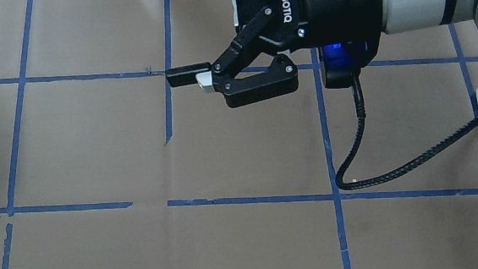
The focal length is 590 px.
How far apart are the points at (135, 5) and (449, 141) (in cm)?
56.9
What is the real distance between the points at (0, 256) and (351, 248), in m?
0.51
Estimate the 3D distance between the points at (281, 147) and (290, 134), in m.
0.03
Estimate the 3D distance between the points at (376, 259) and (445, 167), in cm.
18.8
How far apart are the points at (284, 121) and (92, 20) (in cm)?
38.4
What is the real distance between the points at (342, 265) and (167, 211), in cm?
26.1
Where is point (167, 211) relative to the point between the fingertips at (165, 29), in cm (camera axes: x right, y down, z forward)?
0.7, 15.4, 37.3
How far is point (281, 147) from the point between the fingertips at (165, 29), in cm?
45.0
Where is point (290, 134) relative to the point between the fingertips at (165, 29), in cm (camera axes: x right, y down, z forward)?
20.0, 3.5, 41.5
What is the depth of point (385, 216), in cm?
86.1
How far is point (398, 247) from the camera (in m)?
0.84
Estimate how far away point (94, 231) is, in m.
0.87
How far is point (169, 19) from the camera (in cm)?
103.0
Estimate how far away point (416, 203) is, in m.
0.86
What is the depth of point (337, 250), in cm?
83.8
